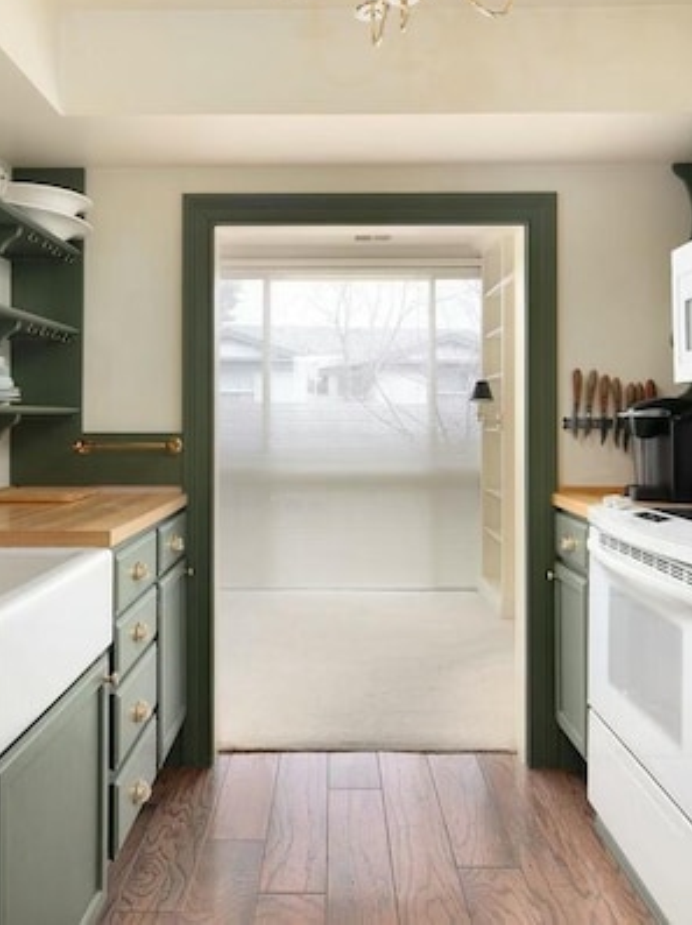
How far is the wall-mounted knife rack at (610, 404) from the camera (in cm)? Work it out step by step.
Opposite edges: (571, 377), (658, 395)
Actual size ≈ 31.6 cm
Apparent size = √((658 − 571)² + (395 − 377)²) = 89 px
Focal length ≈ 750 px
Distance from the camera = focal length × actual size ÷ apparent size = 750 × 31.6 ÷ 89 = 266.3 cm
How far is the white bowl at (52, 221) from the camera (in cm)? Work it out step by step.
Opposite edges: (14, 207), (90, 226)
Actual size ≈ 25.8 cm
Apparent size = √((90 − 14)² + (226 − 207)²) = 78 px
Distance from the camera = focal length × actual size ÷ apparent size = 750 × 25.8 ÷ 78 = 248.1 cm
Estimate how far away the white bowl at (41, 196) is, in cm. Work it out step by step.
Opposite edges: (4, 188), (91, 207)
Actual size ≈ 28.4 cm
Apparent size = √((91 − 4)² + (207 − 188)²) = 89 px
Distance from the camera = focal length × actual size ÷ apparent size = 750 × 28.4 ÷ 89 = 239.3 cm
